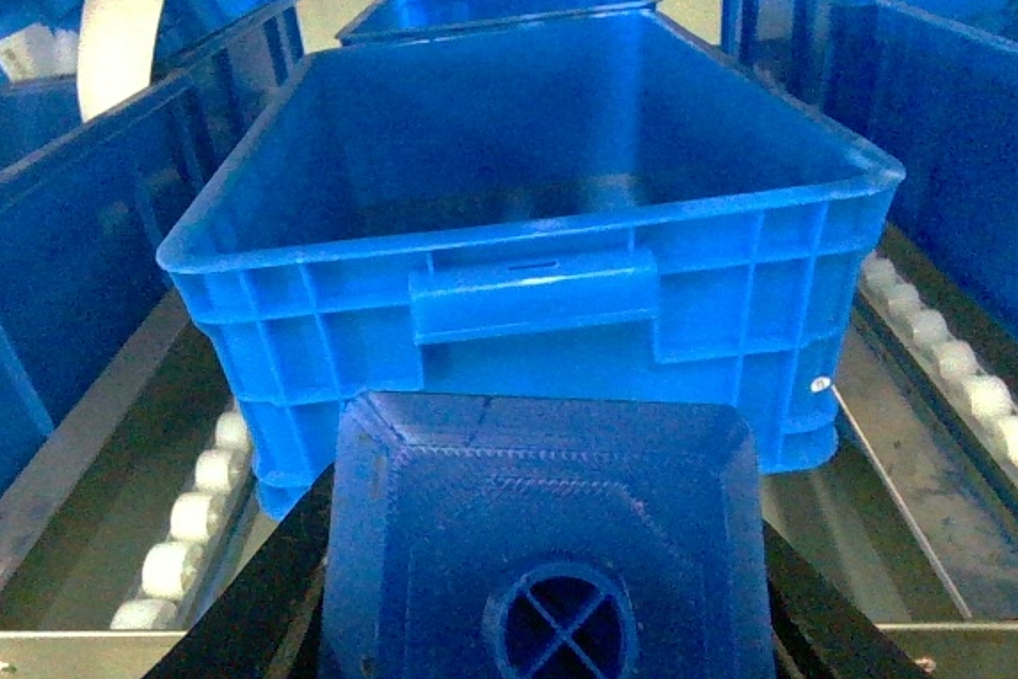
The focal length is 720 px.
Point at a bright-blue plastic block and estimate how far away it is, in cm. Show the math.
Pixel: (590, 230)
Endpoints: (178, 286), (881, 227)
Apparent size = sqrt((881 - 178)^2 + (286 - 227)^2) = 705 px
True size: about 29.5 cm
Depth = focal length * true size / apparent size = 720 * 29.5 / 705 = 30.1 cm
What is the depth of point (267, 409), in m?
0.342
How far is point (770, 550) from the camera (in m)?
0.072
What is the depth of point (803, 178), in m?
0.357
